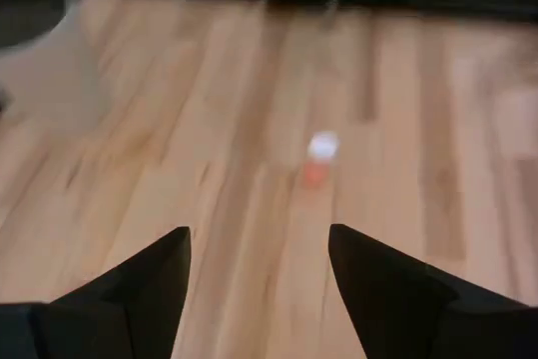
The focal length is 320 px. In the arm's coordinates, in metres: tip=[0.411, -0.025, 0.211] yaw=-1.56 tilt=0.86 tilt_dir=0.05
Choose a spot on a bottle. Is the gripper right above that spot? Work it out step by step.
Bottle: at (320, 157)
Spot straight below the gripper: (251, 317)
Gap right in the picture ≈ 0.076 m
Gap up in the picture ≈ 0.145 m
Picture right, in the arm's axes = (cos(yaw), sin(yaw)) = (cos(-1.56), sin(-1.56)) = (0.011, -1.000)
Picture up, in the arm's axes = (-sin(yaw), cos(yaw)) = (1.000, 0.011)
Move = gap right · picture right + gap up · picture up = 0.076 · (0.011, -1.000) + 0.145 · (1.000, 0.011) = (0.146, -0.074) m
Goal = tip + move = (0.411, -0.025) + (0.146, -0.074) = (0.557, -0.099) m
Distance to move = √(0.146² + (-0.074)²) = 0.164 m
Lined up (within 0.02 m)? 0.164 ≥ 0.02, so no
